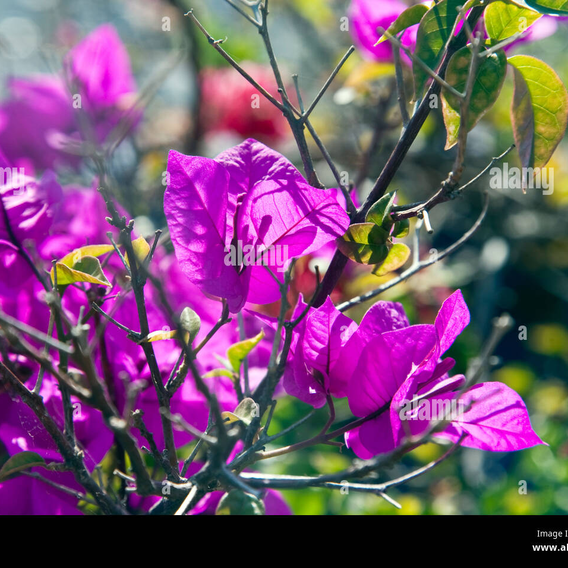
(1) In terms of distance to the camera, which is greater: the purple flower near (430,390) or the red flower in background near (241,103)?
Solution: The red flower in background.
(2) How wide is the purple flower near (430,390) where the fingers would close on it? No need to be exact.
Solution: 53 mm.
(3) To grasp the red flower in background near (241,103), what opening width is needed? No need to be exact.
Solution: 68 mm.
